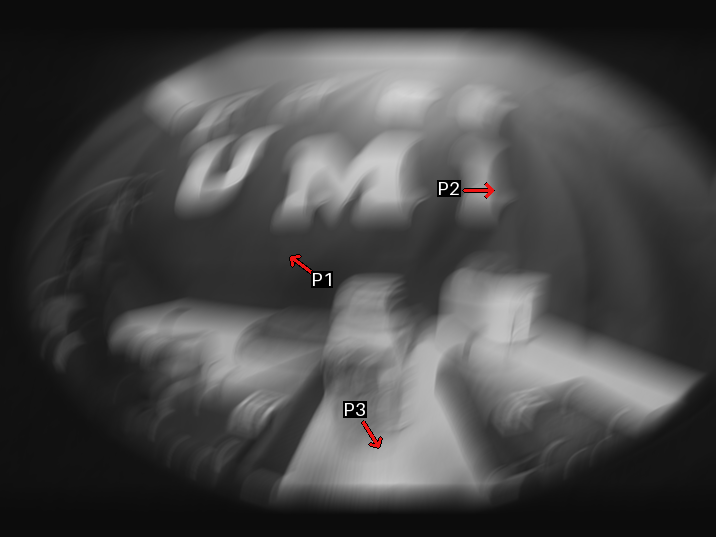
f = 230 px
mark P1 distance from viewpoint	58.7 centimetres
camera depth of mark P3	13.7 centimetres
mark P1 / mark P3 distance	53.5 centimetres
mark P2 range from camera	51.4 centimetres
